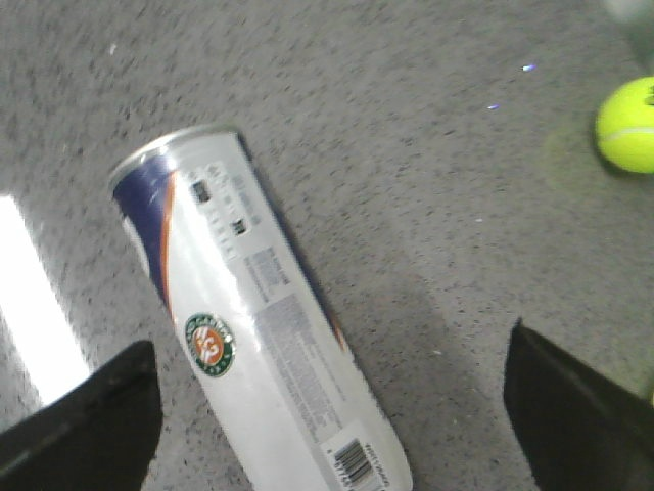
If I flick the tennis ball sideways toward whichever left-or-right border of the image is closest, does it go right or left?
right
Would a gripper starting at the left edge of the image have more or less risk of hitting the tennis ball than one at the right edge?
less
